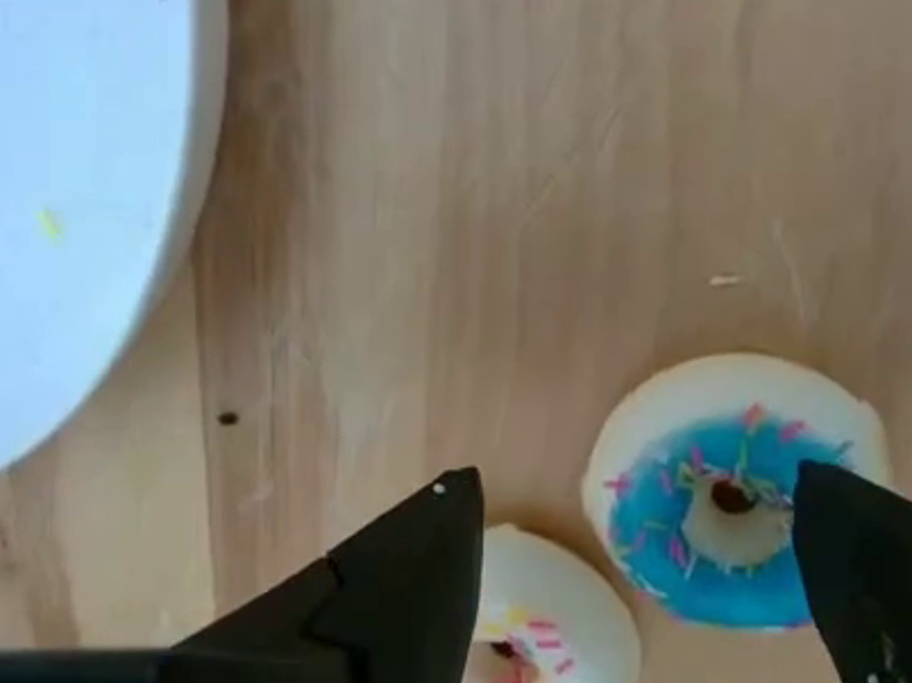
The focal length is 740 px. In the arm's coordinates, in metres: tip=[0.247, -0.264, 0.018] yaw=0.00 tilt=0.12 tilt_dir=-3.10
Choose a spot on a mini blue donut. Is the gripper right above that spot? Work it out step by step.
Mini blue donut: at (690, 484)
Going straight down, the gripper lands at: (636, 426)
Offset right in the image ≈ 0.010 m
Offset up in the image ≈ -0.008 m
Image right, in the arm's axes = (cos(yaw), sin(yaw)) = (cos(0.00), sin(0.00)) = (1.000, 0.000)
Image up, in the arm's axes = (-sin(yaw), cos(yaw)) = (0.000, 1.000)
Move = offset right · image right + offset up · image up = 0.010 · (1.000, 0.000) + (-0.008) · (0.000, 1.000) = (0.010, -0.008) m
Target = tip + move = (0.247, -0.264) + (0.010, -0.008) = (0.257, -0.272) m
Distance to move = √(0.010² + (-0.008)²) = 0.013 m
Lined up (within 0.02 m)? 0.013 < 0.02, so yes
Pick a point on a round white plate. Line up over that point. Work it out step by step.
Round white plate: at (30, 51)
Going straight down, the gripper lands at: (636, 426)
Offset right in the image ≈ -0.107 m
Offset up in the image ≈ 0.062 m
Image right, in the arm's axes = (cos(yaw), sin(yaw)) = (cos(0.00), sin(0.00)) = (1.000, 0.000)
Image up, in the arm's axes = (-sin(yaw), cos(yaw)) = (0.000, 1.000)
Move = offset right · image right + offset up · image up = -0.107 · (1.000, 0.000) + 0.062 · (0.000, 1.000) = (-0.107, 0.062) m
Target = tip + move = (0.247, -0.264) + (-0.107, 0.062) = (0.140, -0.202) m
Distance to move = √((-0.107)² + 0.062²) = 0.124 m
Lined up before moving (within 0.02 m)? 0.124 ≥ 0.02, so no
